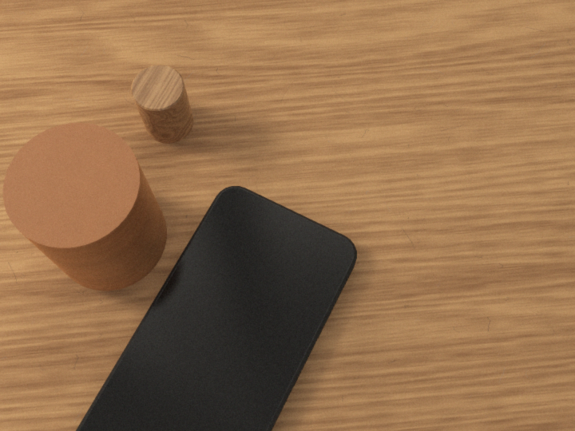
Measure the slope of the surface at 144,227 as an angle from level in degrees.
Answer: around 90 deg
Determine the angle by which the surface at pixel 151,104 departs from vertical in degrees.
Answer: around 89 deg
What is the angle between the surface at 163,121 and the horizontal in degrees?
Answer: around 90 deg
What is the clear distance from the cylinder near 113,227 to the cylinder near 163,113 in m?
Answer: around 0.028 m
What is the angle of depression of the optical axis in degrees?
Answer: around 69 deg
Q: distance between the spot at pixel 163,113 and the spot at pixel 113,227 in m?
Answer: around 0.080 m
